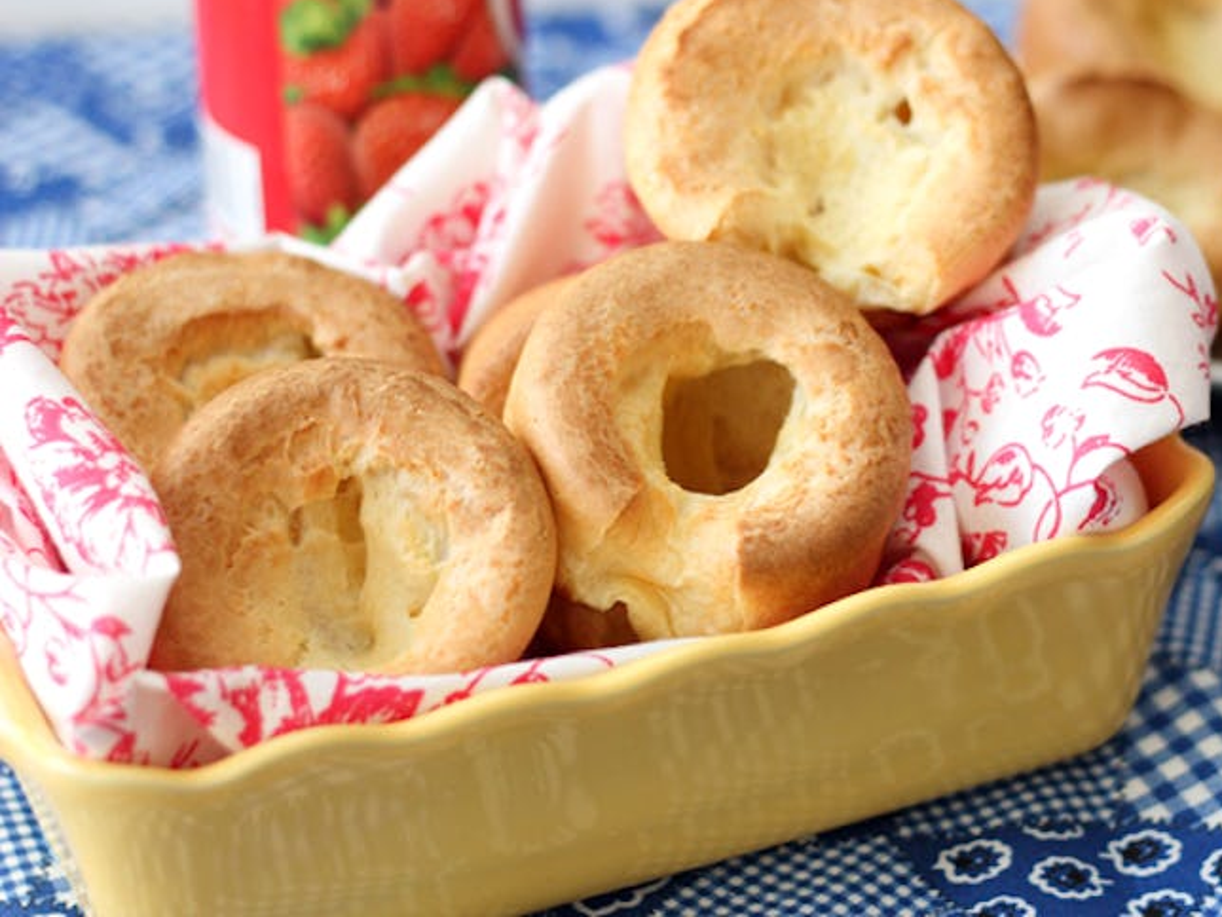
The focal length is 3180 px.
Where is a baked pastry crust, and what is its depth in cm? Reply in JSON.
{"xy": [833, 128], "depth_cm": 57.9}
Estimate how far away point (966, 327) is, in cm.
56.5
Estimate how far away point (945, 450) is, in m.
0.56
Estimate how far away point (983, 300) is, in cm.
57.7
